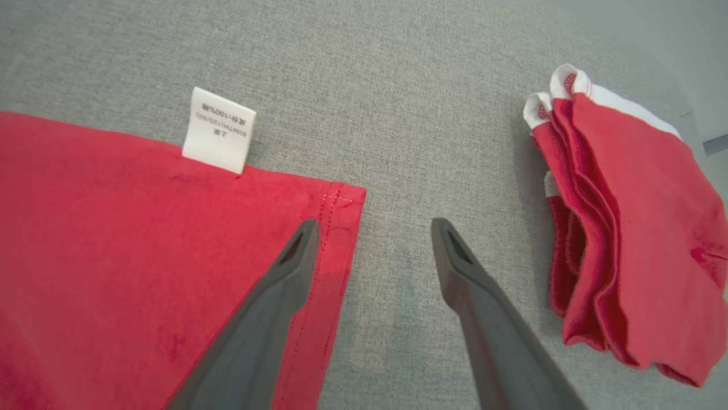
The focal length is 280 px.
Operator: Any idea how wide the white label at (219, 130) is? (in centimetres) Roughly is fine. Number only.
Robot: 3
Operator: How far from the camera would you say the white label at (219, 130) is? (in centimetres) Roughly is fine. Number only.
Robot: 12
